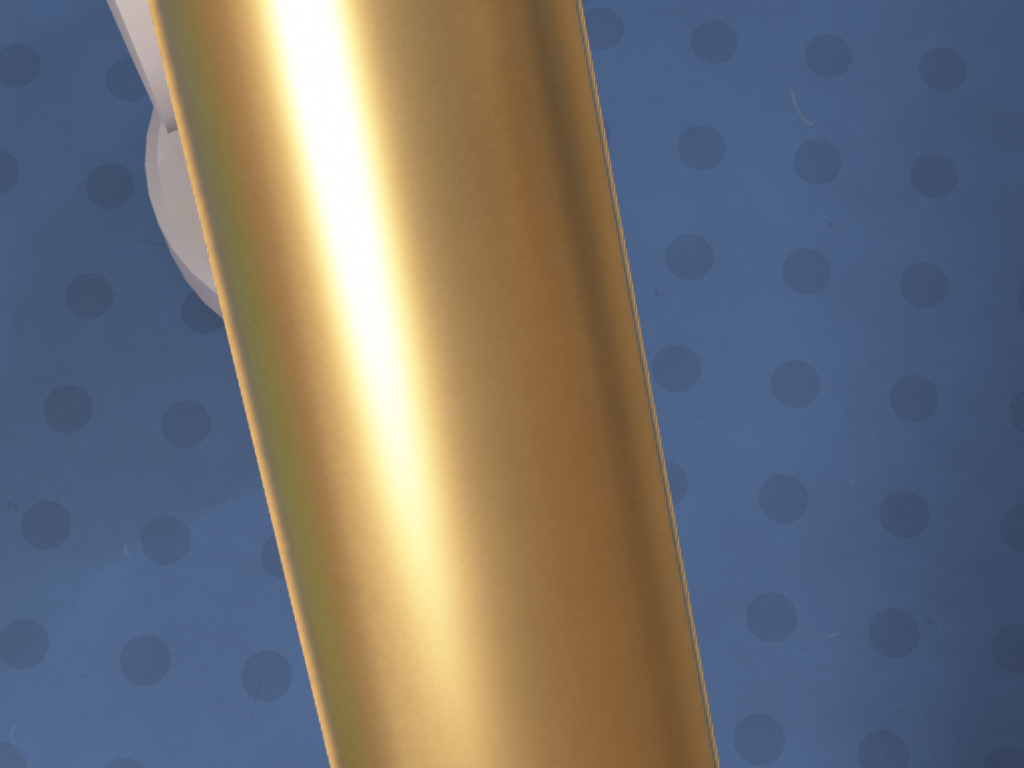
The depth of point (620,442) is 13.9 in.
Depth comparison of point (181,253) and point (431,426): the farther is point (181,253).
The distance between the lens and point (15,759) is 26.5 in.
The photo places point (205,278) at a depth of 26.7 in.
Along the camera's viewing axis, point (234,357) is 14.2 in out.
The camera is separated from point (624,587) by 14.0 in.
